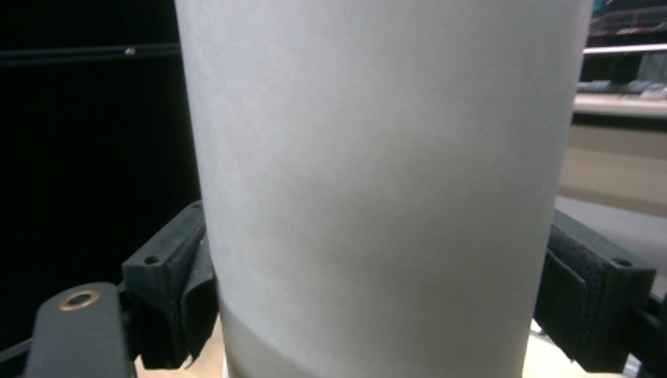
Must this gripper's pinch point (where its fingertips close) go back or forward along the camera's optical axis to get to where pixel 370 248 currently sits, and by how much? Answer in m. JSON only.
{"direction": "back", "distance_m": 0.061}

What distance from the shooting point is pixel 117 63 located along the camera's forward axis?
3.222 ft

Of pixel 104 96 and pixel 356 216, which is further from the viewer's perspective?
pixel 104 96

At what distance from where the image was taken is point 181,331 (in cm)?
6.8

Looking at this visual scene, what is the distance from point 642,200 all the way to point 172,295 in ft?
5.776

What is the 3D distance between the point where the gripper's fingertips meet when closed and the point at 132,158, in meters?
1.108

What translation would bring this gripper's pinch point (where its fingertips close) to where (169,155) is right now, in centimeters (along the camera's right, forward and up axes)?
(-54.3, 100.1, 11.7)

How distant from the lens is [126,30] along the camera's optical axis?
1013 millimetres

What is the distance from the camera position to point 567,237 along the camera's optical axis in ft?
0.241

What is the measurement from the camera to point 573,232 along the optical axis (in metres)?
0.074

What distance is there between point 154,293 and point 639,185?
173.3 cm

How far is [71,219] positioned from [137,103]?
38.4 centimetres

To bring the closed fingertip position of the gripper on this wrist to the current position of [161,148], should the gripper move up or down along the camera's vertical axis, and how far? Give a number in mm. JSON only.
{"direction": "up", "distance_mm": 135}

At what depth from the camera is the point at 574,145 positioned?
1405 millimetres

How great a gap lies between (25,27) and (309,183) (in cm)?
116.3

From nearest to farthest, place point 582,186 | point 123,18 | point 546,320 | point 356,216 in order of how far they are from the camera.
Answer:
point 356,216 → point 546,320 → point 123,18 → point 582,186

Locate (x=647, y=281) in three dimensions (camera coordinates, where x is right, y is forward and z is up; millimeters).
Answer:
(60, 65, -18)

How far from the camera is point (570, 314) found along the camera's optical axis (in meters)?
0.072

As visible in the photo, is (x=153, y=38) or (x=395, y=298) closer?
(x=395, y=298)

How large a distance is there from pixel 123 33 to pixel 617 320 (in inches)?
49.44

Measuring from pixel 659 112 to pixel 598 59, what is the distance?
65.7 centimetres

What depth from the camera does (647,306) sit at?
0.067 meters

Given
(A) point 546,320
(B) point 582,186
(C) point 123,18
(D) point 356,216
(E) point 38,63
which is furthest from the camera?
(B) point 582,186

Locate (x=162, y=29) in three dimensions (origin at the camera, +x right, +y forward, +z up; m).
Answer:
(-0.546, 1.092, 0.513)

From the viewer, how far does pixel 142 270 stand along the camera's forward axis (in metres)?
0.063

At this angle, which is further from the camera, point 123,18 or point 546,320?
point 123,18

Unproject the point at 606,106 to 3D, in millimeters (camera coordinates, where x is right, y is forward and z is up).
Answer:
(1032, 1279, 311)
